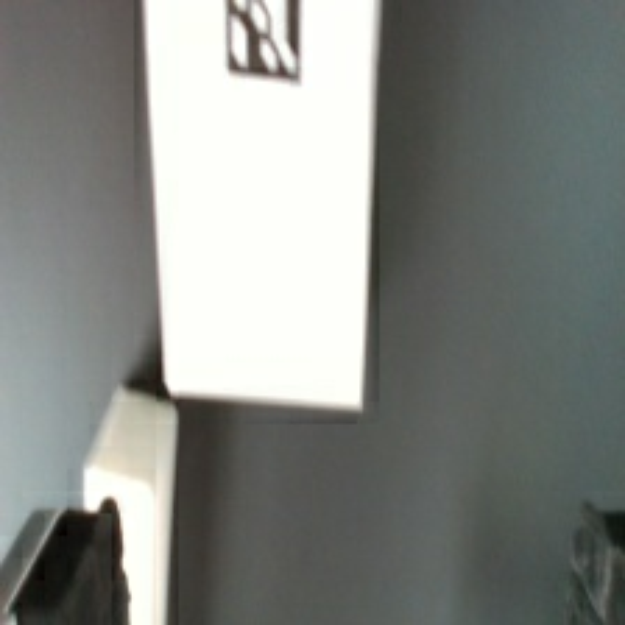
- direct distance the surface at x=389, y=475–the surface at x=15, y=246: 14.3 cm
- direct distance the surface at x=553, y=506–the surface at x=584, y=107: 9.0 cm
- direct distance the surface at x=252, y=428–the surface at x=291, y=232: 6.6 cm
